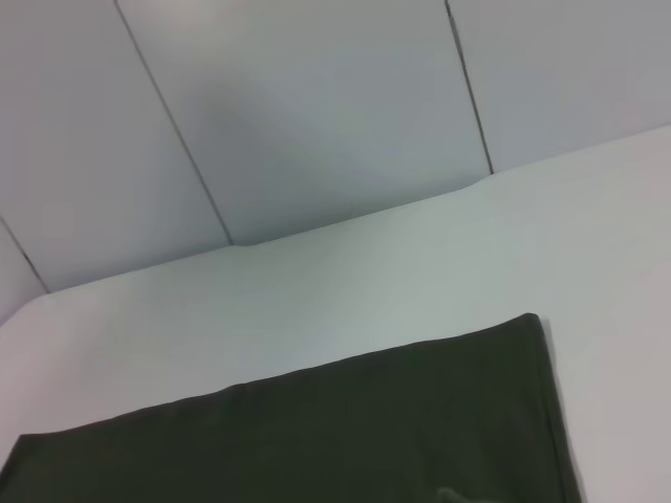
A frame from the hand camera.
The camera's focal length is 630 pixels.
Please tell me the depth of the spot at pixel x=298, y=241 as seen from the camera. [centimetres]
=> 86cm
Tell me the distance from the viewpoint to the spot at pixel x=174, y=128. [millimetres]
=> 846mm
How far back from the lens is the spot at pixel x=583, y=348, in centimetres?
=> 46cm
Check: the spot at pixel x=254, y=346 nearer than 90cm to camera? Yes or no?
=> yes
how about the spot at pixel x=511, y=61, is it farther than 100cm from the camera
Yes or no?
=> no
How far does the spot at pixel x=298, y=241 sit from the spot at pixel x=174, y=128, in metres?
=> 0.22m
